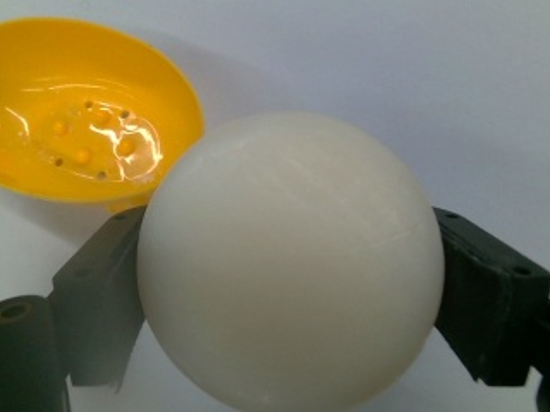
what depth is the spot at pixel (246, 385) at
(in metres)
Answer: About 0.066 m.
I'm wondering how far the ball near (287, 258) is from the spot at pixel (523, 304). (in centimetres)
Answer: Somewhere around 4.2 cm.
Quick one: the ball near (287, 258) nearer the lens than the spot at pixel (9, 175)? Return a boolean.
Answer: True
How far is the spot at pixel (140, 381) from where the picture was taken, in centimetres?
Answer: 16.9 cm or so.
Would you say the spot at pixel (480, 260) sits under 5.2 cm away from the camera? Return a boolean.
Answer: False
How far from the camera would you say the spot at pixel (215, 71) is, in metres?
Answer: Around 0.211 m.
